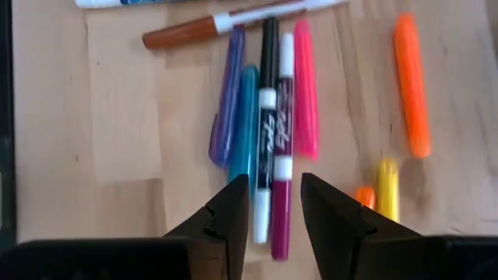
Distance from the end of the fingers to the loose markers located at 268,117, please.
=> Around 5.3 cm
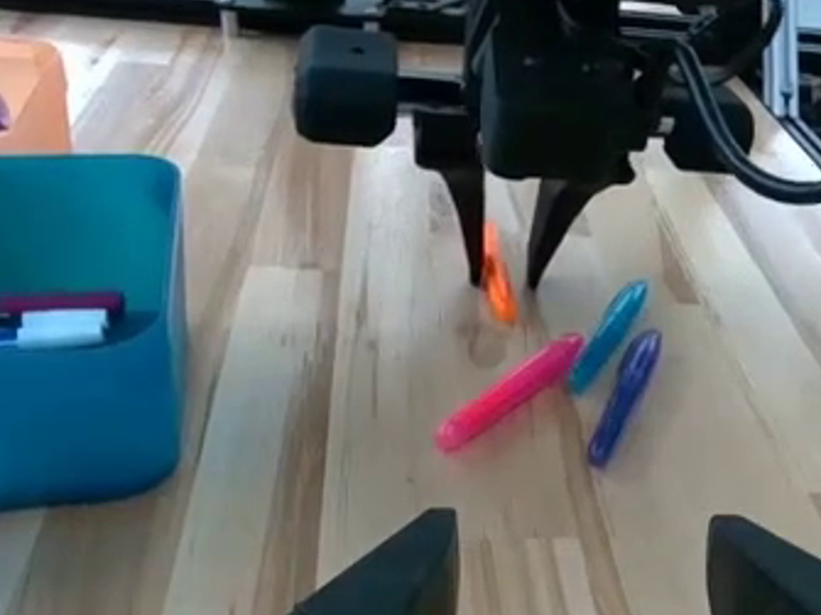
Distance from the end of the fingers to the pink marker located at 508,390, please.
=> Around 21.4 cm
